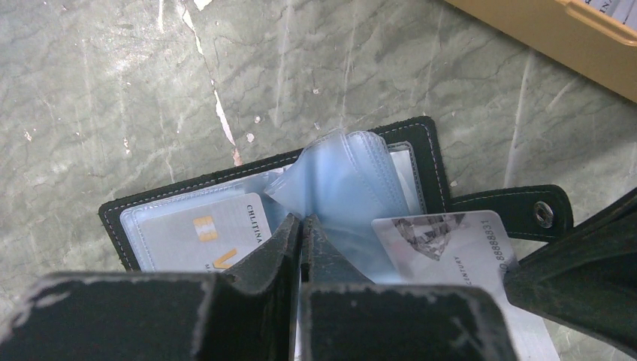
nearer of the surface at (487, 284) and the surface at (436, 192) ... the surface at (487, 284)
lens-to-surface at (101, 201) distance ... 15.8 cm
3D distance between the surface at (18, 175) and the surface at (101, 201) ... 4.2 cm
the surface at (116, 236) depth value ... 15.9 cm
